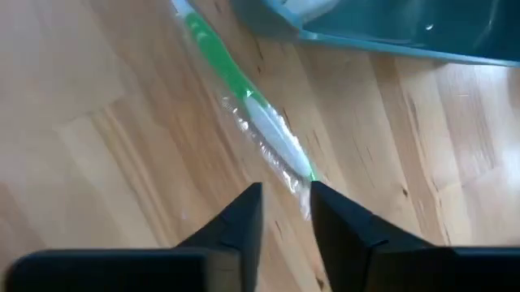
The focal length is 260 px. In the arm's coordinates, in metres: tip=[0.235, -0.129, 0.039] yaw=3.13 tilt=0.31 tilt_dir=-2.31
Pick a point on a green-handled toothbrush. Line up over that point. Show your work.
Green-handled toothbrush: at (271, 126)
Spot straight below the gripper: (264, 164)
Offset right in the picture ≈ 0.004 m
Offset up in the picture ≈ 0.023 m
Picture right, in the arm's axes = (cos(yaw), sin(yaw)) = (cos(3.13), sin(3.13)) = (-1.000, 0.012)
Picture up, in the arm's axes = (-sin(yaw), cos(yaw)) = (-0.012, -1.000)
Move = offset right × picture right + offset up × picture up = 0.004 × (-1.000, 0.012) + 0.023 × (-0.012, -1.000) = (-0.004, -0.023) m
Goal = tip + move = (0.235, -0.129) + (-0.004, -0.023) = (0.231, -0.152) m
Length of the move = √((-0.004)² + (-0.023)²) = 0.023 m
Lined up before moving (within 0.02 m)? 0.023 ≥ 0.02, so no
